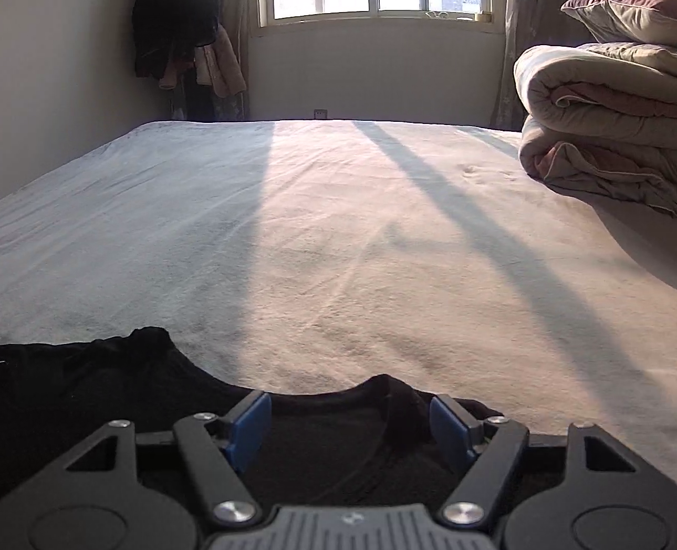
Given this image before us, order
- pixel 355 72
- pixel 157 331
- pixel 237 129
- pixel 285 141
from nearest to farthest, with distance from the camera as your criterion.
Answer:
pixel 157 331 → pixel 285 141 → pixel 237 129 → pixel 355 72

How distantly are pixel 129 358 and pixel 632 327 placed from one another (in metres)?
0.444

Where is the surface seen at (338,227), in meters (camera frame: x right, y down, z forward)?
(0.000, -0.059, 0.488)

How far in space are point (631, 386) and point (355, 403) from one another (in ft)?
0.706

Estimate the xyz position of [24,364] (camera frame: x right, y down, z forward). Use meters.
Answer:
(-0.297, 0.076, 0.273)

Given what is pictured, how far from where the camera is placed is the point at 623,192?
572 millimetres

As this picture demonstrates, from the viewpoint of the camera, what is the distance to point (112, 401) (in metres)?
0.243

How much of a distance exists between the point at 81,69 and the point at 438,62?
194.6 centimetres

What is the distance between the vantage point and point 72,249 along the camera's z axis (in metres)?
0.492

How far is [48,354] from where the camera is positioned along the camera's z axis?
284mm

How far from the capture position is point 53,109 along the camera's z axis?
143.4 centimetres

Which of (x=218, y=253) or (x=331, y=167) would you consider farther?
(x=331, y=167)

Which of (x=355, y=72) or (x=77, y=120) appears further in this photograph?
(x=355, y=72)

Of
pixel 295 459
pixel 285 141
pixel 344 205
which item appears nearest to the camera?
pixel 295 459

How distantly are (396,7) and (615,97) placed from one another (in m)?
1.899

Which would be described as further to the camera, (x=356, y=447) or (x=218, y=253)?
(x=218, y=253)

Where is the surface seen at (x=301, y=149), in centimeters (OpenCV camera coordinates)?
(-8.6, -29.0, 87.3)

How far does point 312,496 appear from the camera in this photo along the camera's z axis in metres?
0.186

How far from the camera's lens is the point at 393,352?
0.289 meters

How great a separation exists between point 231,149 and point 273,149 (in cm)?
12.8

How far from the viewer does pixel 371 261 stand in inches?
16.08

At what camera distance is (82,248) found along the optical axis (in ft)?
1.613

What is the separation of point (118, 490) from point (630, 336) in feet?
1.229
